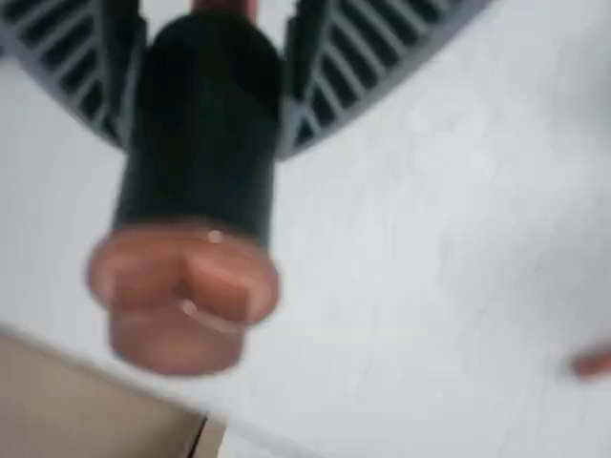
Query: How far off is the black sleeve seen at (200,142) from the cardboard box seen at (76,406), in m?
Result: 0.267
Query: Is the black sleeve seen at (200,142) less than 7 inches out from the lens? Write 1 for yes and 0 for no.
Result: 1
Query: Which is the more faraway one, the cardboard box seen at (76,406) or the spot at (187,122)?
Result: cardboard box seen at (76,406)
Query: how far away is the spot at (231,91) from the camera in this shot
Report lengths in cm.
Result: 8.9
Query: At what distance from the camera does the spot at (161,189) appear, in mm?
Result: 76
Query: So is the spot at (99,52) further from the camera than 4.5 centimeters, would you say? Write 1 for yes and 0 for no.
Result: 1
